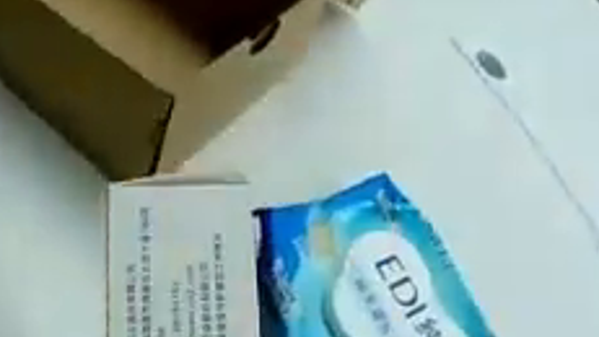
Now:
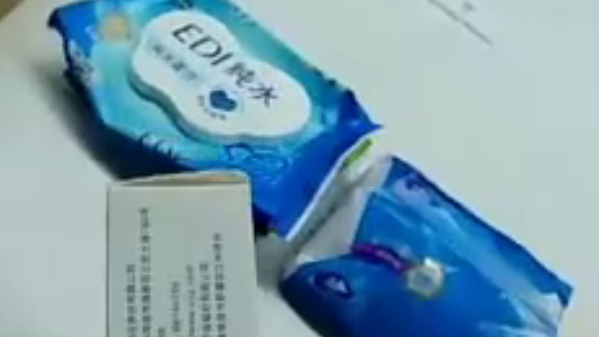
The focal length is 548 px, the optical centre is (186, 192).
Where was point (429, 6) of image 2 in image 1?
[582, 225]
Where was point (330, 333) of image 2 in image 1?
out of view
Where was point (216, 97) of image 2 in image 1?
out of view
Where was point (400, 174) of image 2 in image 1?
out of view
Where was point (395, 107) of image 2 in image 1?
out of view
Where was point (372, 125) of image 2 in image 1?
out of view
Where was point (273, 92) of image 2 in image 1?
out of view
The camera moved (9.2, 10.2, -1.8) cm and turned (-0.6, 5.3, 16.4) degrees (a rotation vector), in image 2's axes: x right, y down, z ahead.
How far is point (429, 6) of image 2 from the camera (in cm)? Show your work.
Match in image 1: (582, 225)
Lens distortion: too large to triangulate
Depth ≈ 45.8 cm
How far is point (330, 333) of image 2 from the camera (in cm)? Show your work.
Match in image 1: out of view, so can't triangulate
Depth ≈ 25.6 cm
